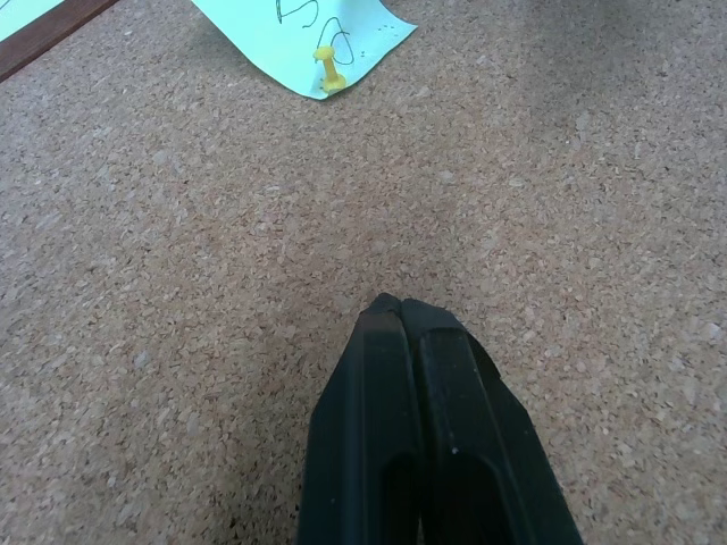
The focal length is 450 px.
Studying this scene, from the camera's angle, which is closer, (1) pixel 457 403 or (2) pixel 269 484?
(1) pixel 457 403

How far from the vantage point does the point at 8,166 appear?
0.144 m

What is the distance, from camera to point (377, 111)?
14.3cm

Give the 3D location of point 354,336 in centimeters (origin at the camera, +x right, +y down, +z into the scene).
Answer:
(-0.1, 1.1, 8.2)

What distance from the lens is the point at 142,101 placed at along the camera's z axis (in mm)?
155

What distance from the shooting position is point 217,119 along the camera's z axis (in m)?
0.147

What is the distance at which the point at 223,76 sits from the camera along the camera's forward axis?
15.8cm

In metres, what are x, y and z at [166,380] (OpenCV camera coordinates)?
(-0.047, 0.025, 0.105)

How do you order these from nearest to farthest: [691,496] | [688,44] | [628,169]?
[691,496] → [628,169] → [688,44]

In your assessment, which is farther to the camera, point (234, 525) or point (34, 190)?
point (34, 190)

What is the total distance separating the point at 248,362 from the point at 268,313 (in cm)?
1.3

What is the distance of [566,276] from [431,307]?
4.0 cm

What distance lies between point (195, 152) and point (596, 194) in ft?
0.393

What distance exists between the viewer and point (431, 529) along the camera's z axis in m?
0.062

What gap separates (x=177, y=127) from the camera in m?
0.147

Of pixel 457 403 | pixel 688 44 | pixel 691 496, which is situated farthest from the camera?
pixel 688 44

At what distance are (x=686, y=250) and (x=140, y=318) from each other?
140 mm

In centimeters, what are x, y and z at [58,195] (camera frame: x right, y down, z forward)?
(-9.4, -2.5, 13.6)

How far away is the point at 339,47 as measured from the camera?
0.526 feet

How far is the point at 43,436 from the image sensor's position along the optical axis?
101mm

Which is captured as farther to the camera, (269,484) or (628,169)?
(628,169)

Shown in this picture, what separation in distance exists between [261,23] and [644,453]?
0.600 ft

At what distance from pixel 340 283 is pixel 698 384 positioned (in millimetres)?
84
